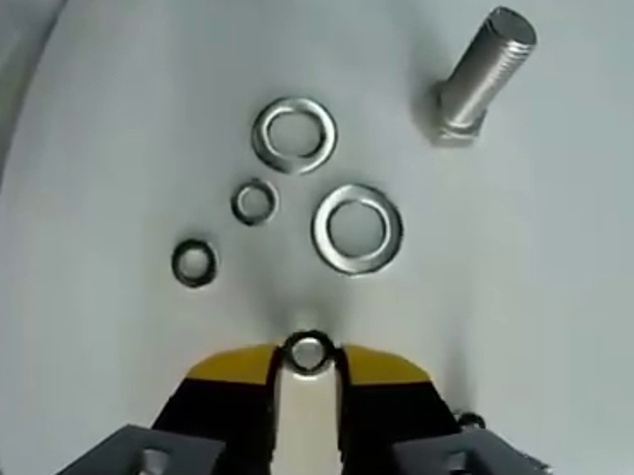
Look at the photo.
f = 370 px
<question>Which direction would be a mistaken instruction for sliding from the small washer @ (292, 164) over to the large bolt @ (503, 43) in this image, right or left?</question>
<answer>Left</answer>
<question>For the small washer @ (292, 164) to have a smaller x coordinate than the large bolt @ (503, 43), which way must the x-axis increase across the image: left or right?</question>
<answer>Right</answer>
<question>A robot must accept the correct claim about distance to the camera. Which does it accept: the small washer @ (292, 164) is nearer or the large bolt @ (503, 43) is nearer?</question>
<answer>The large bolt is nearer</answer>
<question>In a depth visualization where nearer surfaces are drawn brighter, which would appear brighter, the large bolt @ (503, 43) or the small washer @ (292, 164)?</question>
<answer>The large bolt</answer>
